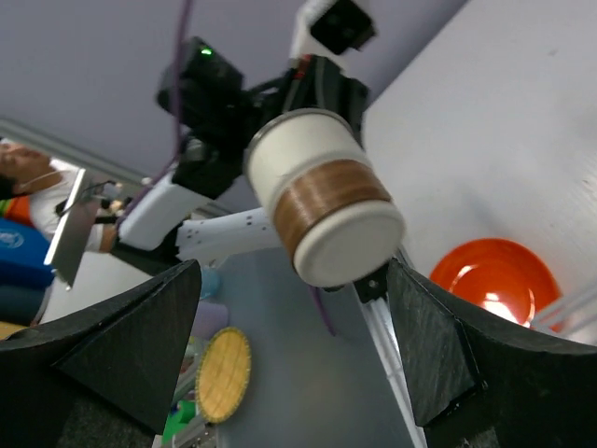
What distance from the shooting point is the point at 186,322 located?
0.130 m

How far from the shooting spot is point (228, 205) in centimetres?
87.4

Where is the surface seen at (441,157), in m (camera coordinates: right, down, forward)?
(0.205, -0.098, 0.553)

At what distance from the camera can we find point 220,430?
2.346 ft

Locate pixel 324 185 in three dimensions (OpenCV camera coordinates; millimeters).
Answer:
(9, -19, 187)

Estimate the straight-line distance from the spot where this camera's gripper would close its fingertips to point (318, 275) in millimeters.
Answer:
55

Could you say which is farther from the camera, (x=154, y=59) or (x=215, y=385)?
(x=215, y=385)

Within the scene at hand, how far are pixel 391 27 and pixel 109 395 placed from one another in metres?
0.727

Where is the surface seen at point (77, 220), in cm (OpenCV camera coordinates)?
(-53.4, -0.4, 85.1)

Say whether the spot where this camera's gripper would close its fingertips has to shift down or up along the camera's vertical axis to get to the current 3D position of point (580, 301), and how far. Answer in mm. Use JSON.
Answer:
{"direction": "down", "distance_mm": 60}

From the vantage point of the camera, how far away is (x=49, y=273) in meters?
2.370

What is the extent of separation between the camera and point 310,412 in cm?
56.6

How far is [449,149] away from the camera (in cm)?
54.6

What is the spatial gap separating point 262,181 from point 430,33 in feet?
2.058

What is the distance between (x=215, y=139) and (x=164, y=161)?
1.404 feet

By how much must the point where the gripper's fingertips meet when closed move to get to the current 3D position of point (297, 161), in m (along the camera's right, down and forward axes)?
(0.001, -0.051, 0.049)

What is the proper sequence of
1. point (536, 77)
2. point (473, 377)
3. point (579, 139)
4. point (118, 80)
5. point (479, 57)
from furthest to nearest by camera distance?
point (118, 80) > point (479, 57) > point (536, 77) > point (579, 139) > point (473, 377)

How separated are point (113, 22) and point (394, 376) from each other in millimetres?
657

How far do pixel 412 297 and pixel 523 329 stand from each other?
3.5cm

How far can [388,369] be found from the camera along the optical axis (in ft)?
1.608

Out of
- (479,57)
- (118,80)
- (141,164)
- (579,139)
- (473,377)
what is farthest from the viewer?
(141,164)

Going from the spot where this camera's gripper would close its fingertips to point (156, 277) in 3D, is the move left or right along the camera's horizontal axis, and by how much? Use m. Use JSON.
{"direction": "left", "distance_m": 0.044}

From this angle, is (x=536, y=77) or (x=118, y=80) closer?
(x=536, y=77)

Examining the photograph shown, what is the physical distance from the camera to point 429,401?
9.7 centimetres

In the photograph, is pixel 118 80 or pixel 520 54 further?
pixel 118 80

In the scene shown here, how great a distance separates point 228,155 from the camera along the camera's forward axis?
1.205 feet

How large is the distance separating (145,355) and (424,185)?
1.706ft
